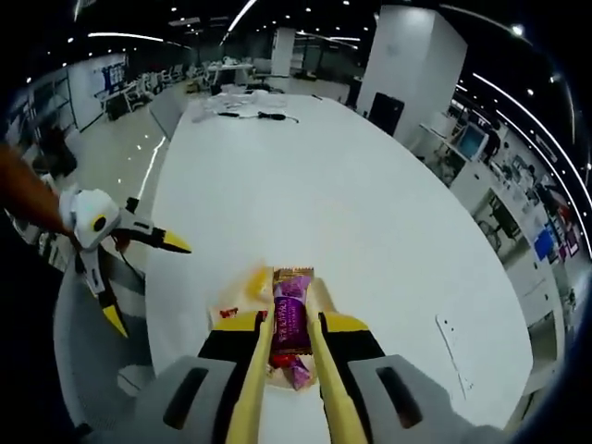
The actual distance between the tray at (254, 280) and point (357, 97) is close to 339.3 cm.
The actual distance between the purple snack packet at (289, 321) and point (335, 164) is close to 62.9 cm.
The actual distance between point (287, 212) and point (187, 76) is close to 701.5 cm.
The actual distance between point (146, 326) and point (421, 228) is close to 75.6 cm.
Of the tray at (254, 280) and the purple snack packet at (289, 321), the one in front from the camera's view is the purple snack packet.
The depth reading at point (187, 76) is 423.6 cm.
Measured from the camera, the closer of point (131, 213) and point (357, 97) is point (131, 213).
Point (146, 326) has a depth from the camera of 26.2 cm.
